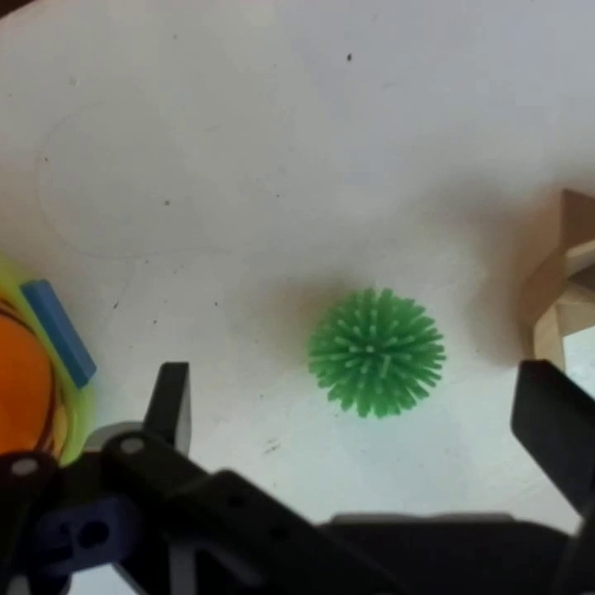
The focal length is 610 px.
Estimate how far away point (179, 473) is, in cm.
10.3
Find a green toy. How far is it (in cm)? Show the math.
Location: (375, 349)
Opposite edges: (339, 302), (413, 405)
Size in pixels = sqrt((413 - 339)**2 + (405 - 302)**2) = 127 px
Physical size ~ 3.7 cm
Depth = focal length * physical size / size in pixels = 610 * 3.7 / 127 = 17.8 cm
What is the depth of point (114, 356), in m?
0.195
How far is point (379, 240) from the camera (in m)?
0.195
